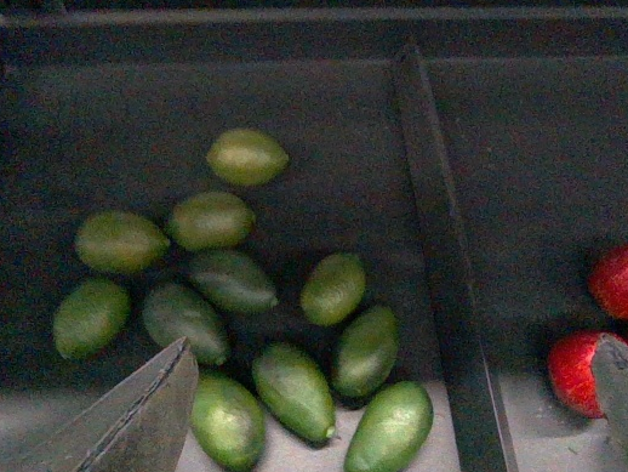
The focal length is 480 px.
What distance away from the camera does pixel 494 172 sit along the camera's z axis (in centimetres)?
59.0

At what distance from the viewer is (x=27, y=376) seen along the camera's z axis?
0.458 meters

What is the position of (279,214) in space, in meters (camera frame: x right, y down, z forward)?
(-0.039, -0.025, 0.554)

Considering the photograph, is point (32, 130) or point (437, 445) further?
point (32, 130)

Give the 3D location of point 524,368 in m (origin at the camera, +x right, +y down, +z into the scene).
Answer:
(0.201, 0.127, 0.448)

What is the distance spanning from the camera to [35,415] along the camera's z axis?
43.8 centimetres

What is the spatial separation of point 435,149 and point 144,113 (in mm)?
374

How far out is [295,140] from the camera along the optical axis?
61.6cm

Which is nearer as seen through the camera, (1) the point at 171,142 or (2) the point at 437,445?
(2) the point at 437,445

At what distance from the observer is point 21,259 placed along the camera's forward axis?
52.6 cm

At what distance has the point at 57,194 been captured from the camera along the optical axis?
22.54 inches

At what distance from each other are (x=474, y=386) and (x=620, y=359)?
354 millimetres

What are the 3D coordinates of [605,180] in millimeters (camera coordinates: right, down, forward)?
(366, -70, 582)

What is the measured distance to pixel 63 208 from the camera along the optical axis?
561mm

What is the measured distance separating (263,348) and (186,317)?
0.075m

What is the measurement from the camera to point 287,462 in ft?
1.362

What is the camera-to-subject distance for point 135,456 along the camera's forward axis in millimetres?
78

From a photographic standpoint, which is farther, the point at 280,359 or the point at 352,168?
the point at 352,168

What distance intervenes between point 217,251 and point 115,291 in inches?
4.00

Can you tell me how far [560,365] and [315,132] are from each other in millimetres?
390

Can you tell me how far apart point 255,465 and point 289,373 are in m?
0.084
